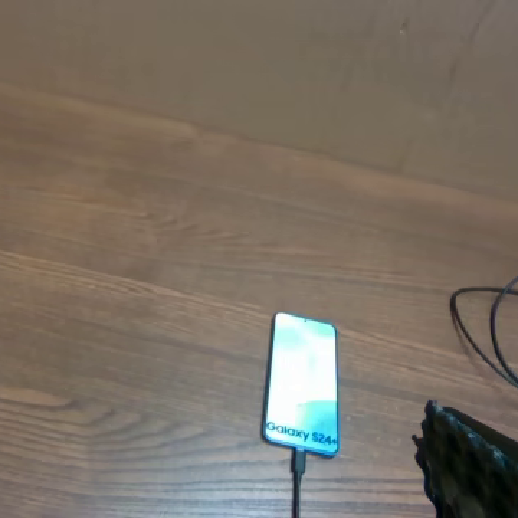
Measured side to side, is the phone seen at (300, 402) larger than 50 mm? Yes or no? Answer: yes
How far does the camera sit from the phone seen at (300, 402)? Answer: About 476 mm.
